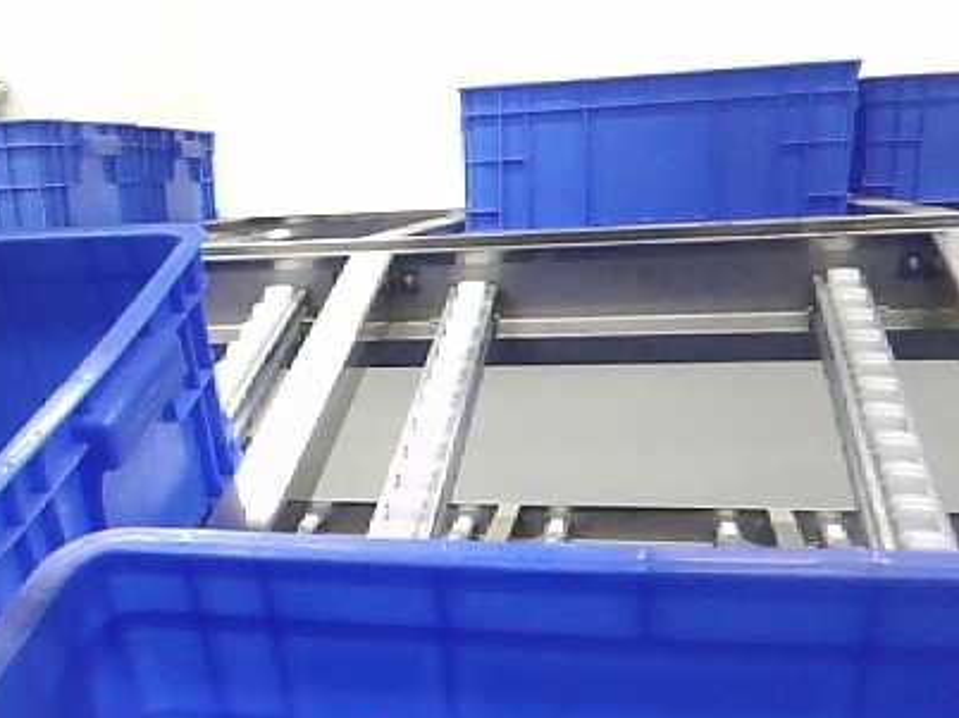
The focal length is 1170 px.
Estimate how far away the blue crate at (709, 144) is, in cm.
128.6
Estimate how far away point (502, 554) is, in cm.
40.4
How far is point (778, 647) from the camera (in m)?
0.394
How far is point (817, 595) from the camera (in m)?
0.379
